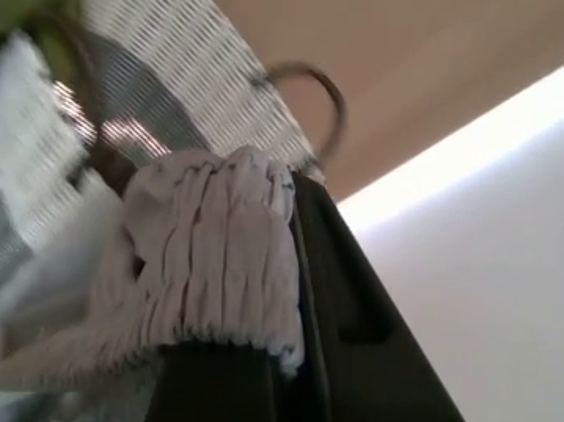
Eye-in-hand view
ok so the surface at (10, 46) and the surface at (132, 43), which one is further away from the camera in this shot the surface at (132, 43)
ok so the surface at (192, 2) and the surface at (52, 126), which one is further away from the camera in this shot the surface at (192, 2)
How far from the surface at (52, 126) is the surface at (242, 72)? 12.0 inches
